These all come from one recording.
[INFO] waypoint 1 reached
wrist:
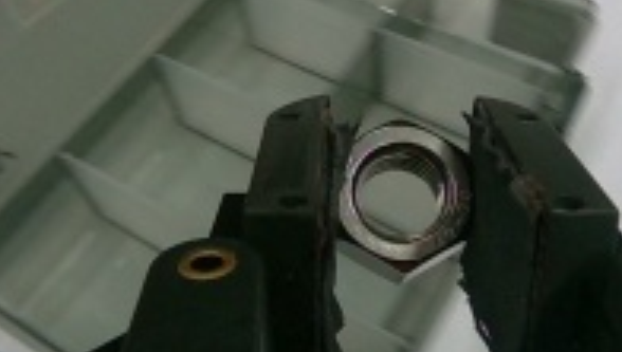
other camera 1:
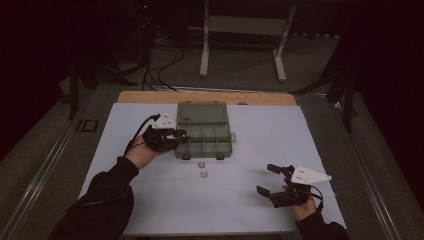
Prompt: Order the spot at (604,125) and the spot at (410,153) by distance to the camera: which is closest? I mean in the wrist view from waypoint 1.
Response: spot at (410,153)

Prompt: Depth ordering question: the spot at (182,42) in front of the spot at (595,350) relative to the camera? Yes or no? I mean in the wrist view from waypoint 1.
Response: no

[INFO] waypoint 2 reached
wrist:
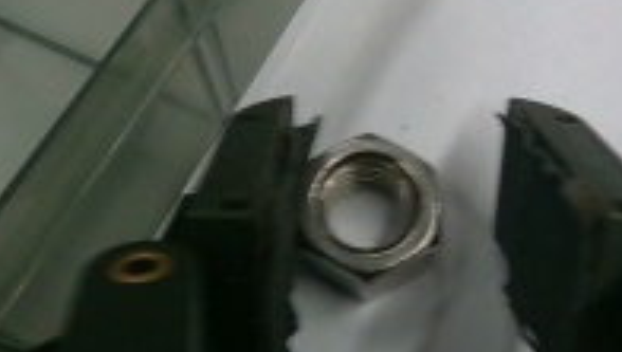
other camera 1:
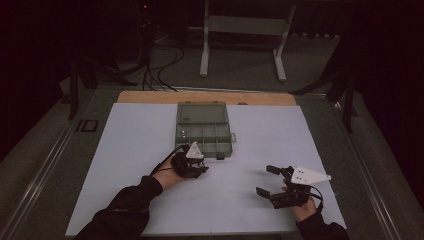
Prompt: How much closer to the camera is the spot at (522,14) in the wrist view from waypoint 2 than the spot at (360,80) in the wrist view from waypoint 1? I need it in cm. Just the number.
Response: 13.7

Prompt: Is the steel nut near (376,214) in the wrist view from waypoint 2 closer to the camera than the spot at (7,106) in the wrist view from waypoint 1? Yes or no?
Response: yes

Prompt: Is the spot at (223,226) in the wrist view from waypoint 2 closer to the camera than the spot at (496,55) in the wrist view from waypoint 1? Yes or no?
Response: yes

